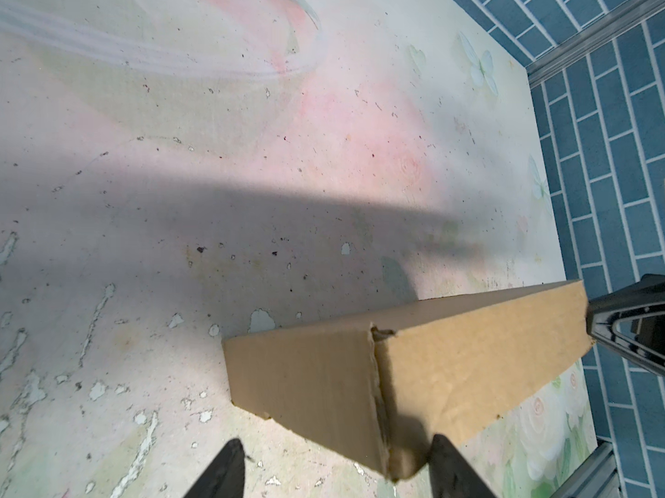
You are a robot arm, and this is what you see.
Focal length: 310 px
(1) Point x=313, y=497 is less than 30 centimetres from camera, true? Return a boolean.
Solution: True
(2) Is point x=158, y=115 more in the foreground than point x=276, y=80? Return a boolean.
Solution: True
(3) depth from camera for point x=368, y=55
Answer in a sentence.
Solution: I'd say 36.0 centimetres.
